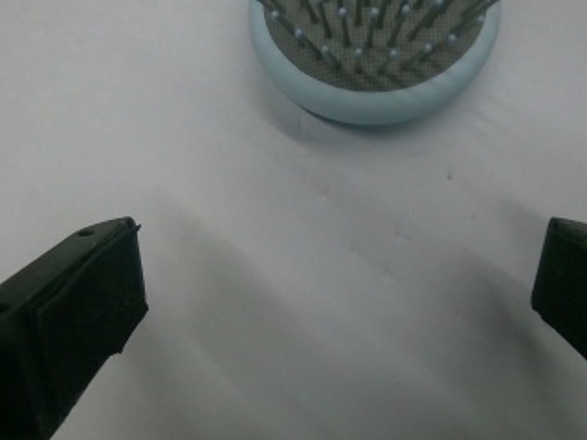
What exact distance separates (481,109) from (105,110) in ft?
0.386

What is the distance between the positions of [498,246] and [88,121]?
0.130 meters

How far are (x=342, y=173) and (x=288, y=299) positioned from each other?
3.9 cm

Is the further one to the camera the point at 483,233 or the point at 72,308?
the point at 483,233

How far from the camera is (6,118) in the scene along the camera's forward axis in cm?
13.4

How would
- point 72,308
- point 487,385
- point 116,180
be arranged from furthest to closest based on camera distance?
point 116,180 → point 487,385 → point 72,308

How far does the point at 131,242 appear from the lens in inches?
3.32

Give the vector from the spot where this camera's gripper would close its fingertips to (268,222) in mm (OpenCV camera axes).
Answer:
(-19, -6, 3)

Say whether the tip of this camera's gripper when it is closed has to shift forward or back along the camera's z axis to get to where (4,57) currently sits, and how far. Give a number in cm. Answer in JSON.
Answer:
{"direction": "forward", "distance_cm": 2.8}

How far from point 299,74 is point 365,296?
0.203 feet

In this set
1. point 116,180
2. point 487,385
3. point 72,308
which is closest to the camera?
point 72,308

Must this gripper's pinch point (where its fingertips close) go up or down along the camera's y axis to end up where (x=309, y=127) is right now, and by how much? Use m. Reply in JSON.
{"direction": "up", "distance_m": 0.035}

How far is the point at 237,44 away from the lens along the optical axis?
0.131m

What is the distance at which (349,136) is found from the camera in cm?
11.9

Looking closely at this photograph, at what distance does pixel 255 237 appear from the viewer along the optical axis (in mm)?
114

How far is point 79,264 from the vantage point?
0.070 metres

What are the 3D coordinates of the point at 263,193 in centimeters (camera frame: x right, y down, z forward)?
(-0.9, -0.8, 11.7)

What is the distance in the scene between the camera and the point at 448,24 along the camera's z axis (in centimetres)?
9.8

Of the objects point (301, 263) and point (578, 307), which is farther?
point (301, 263)

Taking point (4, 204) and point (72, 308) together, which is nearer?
point (72, 308)

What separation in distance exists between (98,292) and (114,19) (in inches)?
4.31

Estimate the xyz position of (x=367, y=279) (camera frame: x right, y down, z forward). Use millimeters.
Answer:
(20, 16, 108)

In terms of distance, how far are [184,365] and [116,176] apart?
6.0cm

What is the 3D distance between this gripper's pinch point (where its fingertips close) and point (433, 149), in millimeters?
40

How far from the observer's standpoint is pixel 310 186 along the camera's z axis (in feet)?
0.382

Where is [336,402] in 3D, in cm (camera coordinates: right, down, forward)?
(1.1, 4.6, 10.1)

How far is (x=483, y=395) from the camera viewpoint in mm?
97
